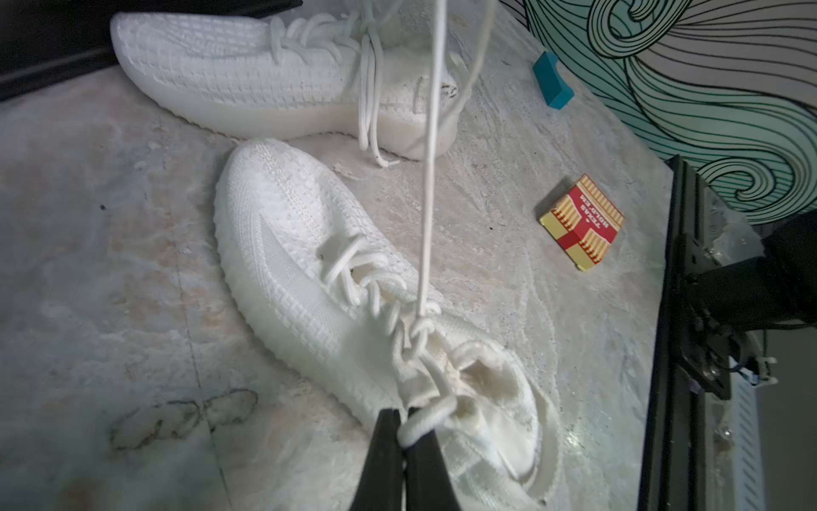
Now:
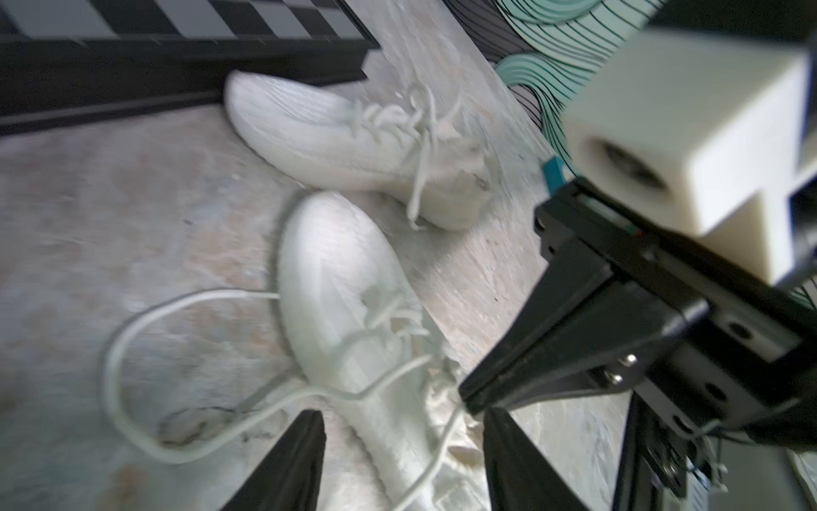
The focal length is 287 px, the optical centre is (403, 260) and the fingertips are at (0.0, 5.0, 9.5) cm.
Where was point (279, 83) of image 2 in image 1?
[176, 18]
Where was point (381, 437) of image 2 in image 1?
[359, 400]
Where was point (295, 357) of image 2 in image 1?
[254, 332]
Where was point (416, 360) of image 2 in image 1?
[385, 308]
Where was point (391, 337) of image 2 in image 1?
[355, 288]
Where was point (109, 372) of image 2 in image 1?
[34, 388]
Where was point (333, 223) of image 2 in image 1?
[269, 173]
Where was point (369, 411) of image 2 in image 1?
[342, 375]
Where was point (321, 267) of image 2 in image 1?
[261, 225]
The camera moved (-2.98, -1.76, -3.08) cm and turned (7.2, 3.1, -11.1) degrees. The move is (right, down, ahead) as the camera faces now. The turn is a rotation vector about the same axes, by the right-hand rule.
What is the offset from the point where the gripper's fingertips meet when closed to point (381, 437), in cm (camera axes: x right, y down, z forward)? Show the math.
Match in image 1: (359, 400)
Lens distortion: small
Without the rotation = (359, 400) rotated by (-7.2, -3.1, 11.1) degrees = (307, 436)
Parallax in x = 307 - 381 = -74 px
Pixels from centre = 307 - 403 = -96 px
Depth = (focal length * move right - pixels from centre * move ahead) / parallax = (287 * (-2.98) - (-96) * (-3.08)) / (-74) = (-855.26 - 295.68) / (-74) = -1150.94 / (-74) = 15.6 cm
Right of the camera ~ -1.2 cm
Down from the camera ~ 9.0 cm
From the fingertips = (right, down, depth) - fingertips = (-1.2, 9.0, 15.6) - (0.0, 5.0, 9.5) = (-1.2, 4.0, 6.1) cm
Is that point where the fingertips would close? no
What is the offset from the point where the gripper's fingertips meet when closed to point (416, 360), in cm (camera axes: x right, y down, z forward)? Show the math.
Match in image 1: (385, 308)
Lens distortion: small
Without the rotation = (385, 308) rotated by (-7.2, -3.1, 11.1) degrees = (356, 340)
Parallax in x = 356 - 416 = -60 px
Pixels from centre = 356 - 403 = -47 px
Depth = (focal length * move right - pixels from centre * move ahead) / parallax = (287 * (-2.98) - (-47) * (-3.08)) / (-60) = (-855.26 - 144.76) / (-60) = -1000.02 / (-60) = 16.7 cm
Right of the camera ~ 0.8 cm
Down from the camera ~ 5.4 cm
From the fingertips = (right, down, depth) - fingertips = (0.8, 5.4, 16.7) - (0.0, 5.0, 9.5) = (0.8, 0.4, 7.2) cm
Is that point where the fingertips would close? no
